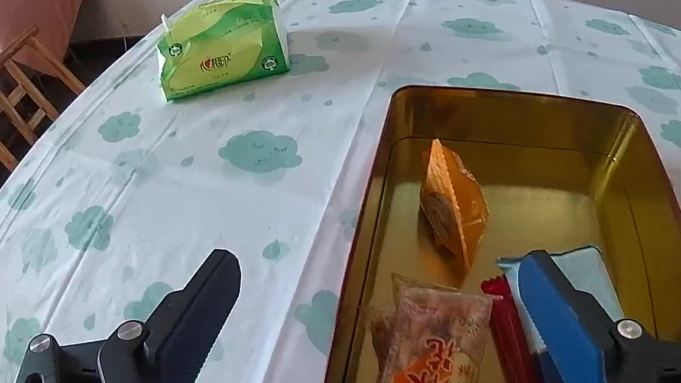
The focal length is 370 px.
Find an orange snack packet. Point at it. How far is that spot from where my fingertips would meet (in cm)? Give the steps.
Where the fingertips would meet: pixel (378, 247), depth: about 13.1 cm
Orange snack packet: pixel (452, 200), depth: about 17.8 cm
Forward = object depth - fingertip depth = 17.8 - 13.1 = 4.7 cm
Right of the fingertips: about 3.7 cm
Down from the fingertips: about -1.1 cm
Straight-line distance = sqrt(forward^2 + right^2 + down^2) = sqrt(4.7^2 + 3.7^2 + (-1.1)^2) = 6.1 cm
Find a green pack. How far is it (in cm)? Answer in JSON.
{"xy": [222, 42], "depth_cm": 31.0}
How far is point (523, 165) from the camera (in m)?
0.243
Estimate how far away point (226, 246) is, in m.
0.213
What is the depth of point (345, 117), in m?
0.291
